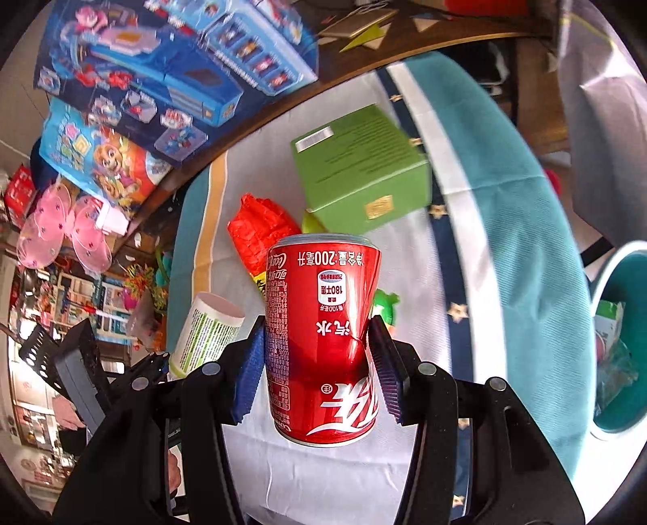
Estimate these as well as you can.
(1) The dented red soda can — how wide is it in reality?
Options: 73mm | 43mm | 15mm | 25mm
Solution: 43mm
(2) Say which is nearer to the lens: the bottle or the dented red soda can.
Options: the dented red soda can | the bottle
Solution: the dented red soda can
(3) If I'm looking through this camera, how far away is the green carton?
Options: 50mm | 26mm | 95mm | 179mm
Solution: 179mm
